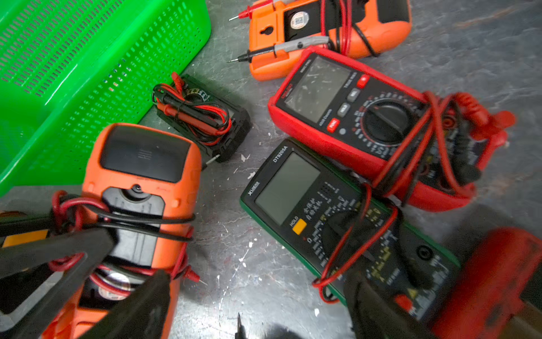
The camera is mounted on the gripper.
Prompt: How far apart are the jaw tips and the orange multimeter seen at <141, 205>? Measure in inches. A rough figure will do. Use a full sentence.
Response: The gap from the gripper tips to the orange multimeter seen at <141, 205> is around 4 inches.

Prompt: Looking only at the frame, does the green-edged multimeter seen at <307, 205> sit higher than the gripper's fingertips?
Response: Yes.

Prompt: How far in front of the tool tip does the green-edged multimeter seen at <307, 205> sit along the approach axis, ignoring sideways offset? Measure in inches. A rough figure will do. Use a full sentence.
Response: Counting only the direction the gripper points, the green-edged multimeter seen at <307, 205> is ahead of the jaw tips by 3 inches.

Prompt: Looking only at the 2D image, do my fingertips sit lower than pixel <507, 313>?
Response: No.

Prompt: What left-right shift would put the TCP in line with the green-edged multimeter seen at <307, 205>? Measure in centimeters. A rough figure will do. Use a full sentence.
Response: The side offset from the fingertips to the green-edged multimeter seen at <307, 205> works out to 4 centimeters right.

